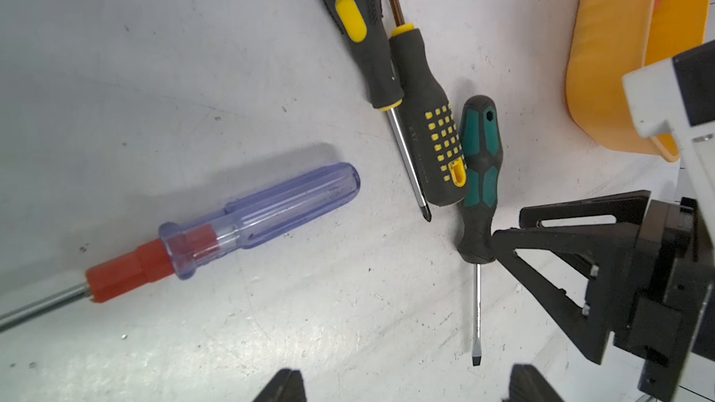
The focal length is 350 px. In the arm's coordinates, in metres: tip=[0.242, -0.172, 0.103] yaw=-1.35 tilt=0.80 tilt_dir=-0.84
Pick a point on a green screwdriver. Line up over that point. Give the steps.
Green screwdriver: at (481, 137)
Where the gripper would land: (268, 282)
Gap right in the image ~ 0.119 m
Gap up in the image ~ 0.061 m
Image right, in the arm's axes = (cos(yaw), sin(yaw)) = (cos(-1.35), sin(-1.35)) = (0.219, -0.976)
Image up, in the arm's axes = (-sin(yaw), cos(yaw)) = (0.976, 0.219)
Move = gap right * image right + gap up * image up = 0.119 * (0.219, -0.976) + 0.061 * (0.976, 0.219) = (0.086, -0.103) m
New position = tip + move = (0.242, -0.172) + (0.086, -0.103) = (0.328, -0.275) m
Distance to move = sqrt(0.086**2 + (-0.103)**2) = 0.134 m
Lined up before moving (within 0.02 m)? 0.134 >= 0.02, so no
